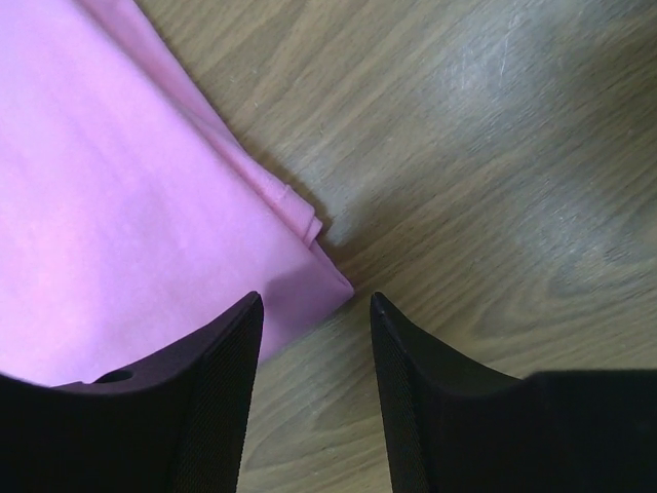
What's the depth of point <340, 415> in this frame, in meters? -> 0.171
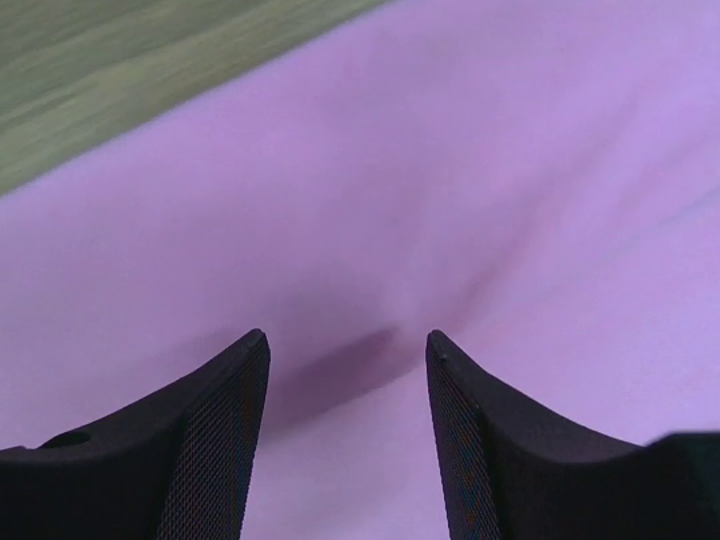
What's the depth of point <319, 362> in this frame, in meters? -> 0.176
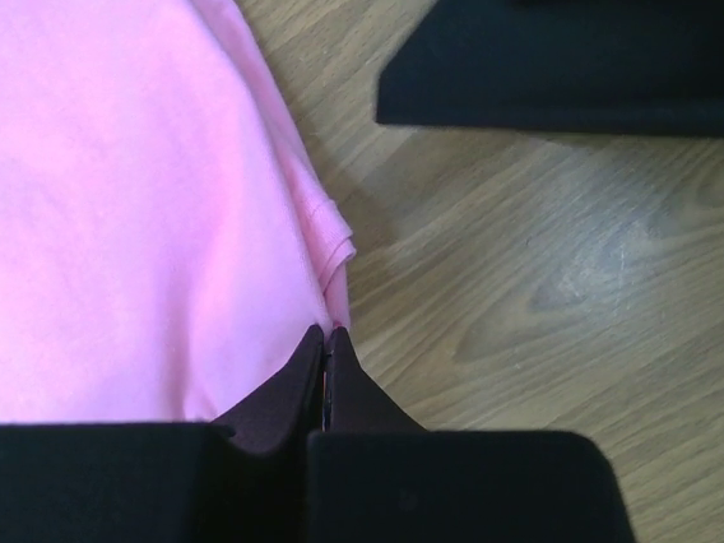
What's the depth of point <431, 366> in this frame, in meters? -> 0.205
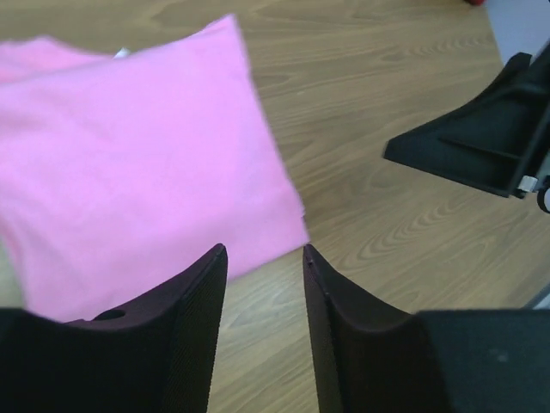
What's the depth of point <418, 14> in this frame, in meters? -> 0.475
